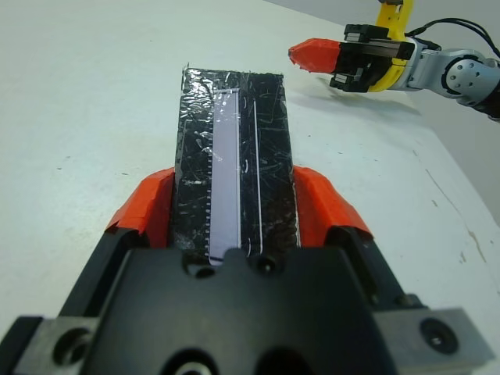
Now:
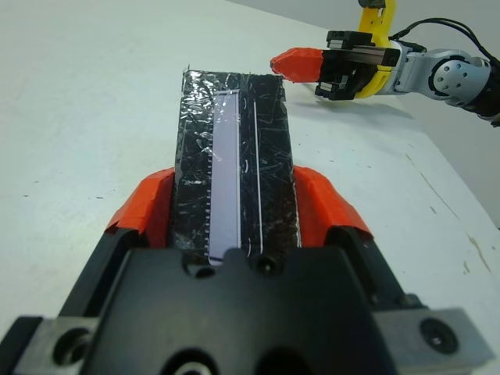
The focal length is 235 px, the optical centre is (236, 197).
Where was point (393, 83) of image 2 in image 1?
[406, 79]
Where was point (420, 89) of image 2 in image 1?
[433, 86]
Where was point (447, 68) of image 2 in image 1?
[460, 66]
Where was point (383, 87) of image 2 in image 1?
[397, 82]
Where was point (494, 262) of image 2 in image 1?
[490, 255]
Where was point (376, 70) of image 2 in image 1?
[391, 64]
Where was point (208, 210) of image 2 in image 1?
moved
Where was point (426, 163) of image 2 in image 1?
[432, 159]
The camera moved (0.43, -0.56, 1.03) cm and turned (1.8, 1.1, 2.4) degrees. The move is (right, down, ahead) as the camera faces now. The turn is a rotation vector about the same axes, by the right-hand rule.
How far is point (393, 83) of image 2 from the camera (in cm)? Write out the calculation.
Match in image 1: (406, 79)
Lens distortion: small
With the camera's turn undone = (406, 79) rotated by (-1.8, -1.1, -2.4) degrees = (392, 83)
Parallax in x = 392 − 393 = -1 px, too small to triangulate
Estimated depth ≈ 25.9 cm
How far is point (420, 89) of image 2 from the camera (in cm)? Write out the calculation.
Match in image 1: (433, 86)
Lens distortion: small
With the camera's turn undone = (433, 86) rotated by (-1.8, -1.1, -2.4) degrees = (418, 89)
Parallax in x = 418 − 420 = -2 px, too small to triangulate
Estimated depth ≈ 26.5 cm
